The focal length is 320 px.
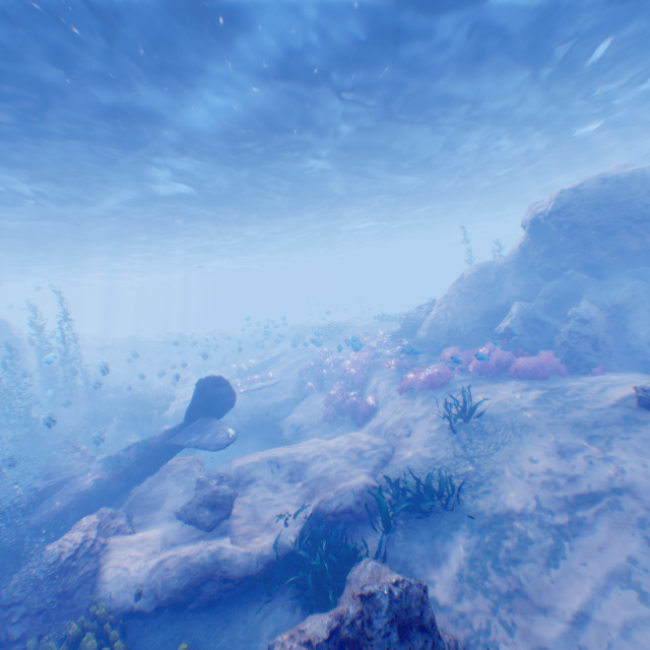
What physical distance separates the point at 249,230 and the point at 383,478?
88.7ft

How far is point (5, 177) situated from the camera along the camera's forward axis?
45.1 feet

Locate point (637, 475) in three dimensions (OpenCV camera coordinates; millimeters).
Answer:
(5908, 2853, 6148)

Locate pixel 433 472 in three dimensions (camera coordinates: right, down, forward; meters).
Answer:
(2.83, 3.86, 8.49)

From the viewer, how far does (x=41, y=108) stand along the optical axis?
9.85m

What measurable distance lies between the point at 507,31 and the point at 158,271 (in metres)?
51.9

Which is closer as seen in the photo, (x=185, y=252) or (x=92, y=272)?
(x=185, y=252)

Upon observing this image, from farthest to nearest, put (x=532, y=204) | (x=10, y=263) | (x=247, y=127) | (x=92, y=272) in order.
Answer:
(x=92, y=272) → (x=10, y=263) → (x=532, y=204) → (x=247, y=127)

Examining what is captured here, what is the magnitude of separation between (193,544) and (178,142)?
13.9 m

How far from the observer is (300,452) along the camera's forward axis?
10805 millimetres

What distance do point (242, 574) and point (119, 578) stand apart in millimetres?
2652

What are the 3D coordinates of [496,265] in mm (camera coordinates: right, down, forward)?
(8614, -2991, 16359)

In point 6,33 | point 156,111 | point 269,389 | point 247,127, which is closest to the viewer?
point 6,33

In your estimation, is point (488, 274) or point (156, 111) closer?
point (156, 111)

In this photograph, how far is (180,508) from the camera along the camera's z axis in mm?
8625

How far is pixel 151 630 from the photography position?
6332mm

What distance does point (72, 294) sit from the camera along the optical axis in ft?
213

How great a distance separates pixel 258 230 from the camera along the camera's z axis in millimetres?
31547

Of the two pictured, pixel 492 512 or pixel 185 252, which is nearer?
pixel 492 512

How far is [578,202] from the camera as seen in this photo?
12.2m

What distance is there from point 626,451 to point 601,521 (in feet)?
5.71

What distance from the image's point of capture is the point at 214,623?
6.32m

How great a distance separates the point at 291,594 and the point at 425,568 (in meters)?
2.74
